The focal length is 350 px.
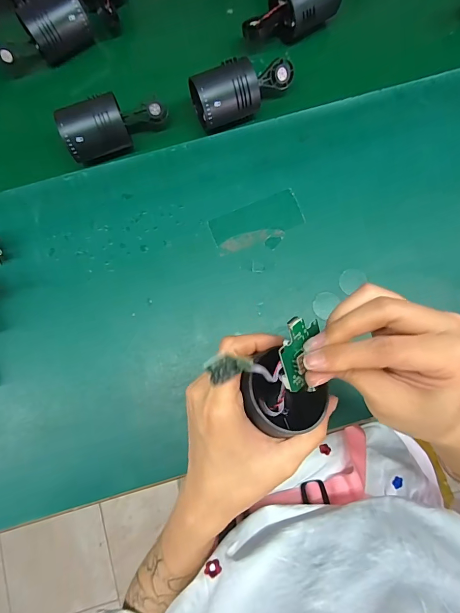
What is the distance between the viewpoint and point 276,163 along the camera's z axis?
1.296 ft

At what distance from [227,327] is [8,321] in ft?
0.757

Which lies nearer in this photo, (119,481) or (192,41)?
(119,481)

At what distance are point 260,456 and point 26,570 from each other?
119.9cm

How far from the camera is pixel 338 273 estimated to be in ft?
1.213

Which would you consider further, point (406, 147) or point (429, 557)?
point (406, 147)

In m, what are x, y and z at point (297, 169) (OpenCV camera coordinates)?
(0.076, -0.156, 0.393)

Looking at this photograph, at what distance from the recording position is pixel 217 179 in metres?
0.393

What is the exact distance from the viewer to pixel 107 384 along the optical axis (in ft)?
1.158

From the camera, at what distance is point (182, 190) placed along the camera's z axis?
0.389 m

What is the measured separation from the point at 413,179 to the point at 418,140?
1.96 inches

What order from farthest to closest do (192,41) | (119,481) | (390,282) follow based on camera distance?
(192,41)
(390,282)
(119,481)

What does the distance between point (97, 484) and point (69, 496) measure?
28mm

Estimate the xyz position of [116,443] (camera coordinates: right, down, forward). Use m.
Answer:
(-0.111, 0.134, 0.340)

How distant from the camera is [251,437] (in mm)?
210

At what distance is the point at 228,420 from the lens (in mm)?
203

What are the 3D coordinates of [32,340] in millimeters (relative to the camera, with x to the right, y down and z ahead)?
(-207, 36, 363)

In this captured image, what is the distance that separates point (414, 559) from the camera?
240 mm

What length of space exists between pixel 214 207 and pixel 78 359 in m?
0.218

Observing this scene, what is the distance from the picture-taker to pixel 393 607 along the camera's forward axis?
21.6cm

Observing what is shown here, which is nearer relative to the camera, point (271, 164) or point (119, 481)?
point (119, 481)

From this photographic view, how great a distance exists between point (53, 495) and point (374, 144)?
503mm

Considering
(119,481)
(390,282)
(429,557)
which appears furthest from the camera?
(390,282)
